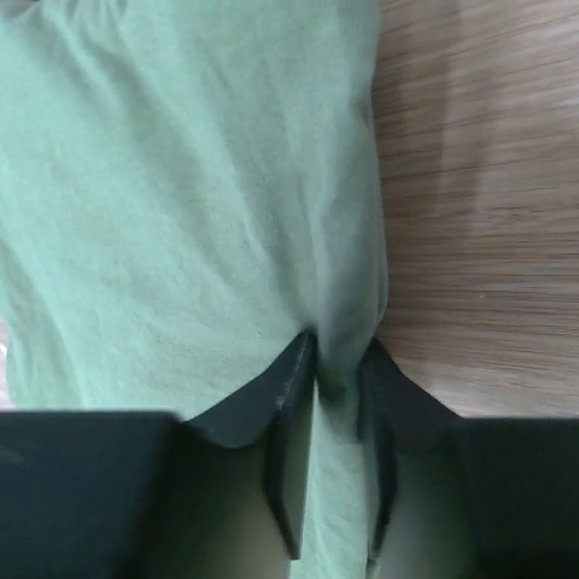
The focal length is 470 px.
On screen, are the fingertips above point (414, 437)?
Yes
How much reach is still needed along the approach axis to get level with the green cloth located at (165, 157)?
Approximately 5.7cm
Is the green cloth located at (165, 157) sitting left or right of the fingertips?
Left
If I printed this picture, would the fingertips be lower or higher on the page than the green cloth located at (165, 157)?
Lower
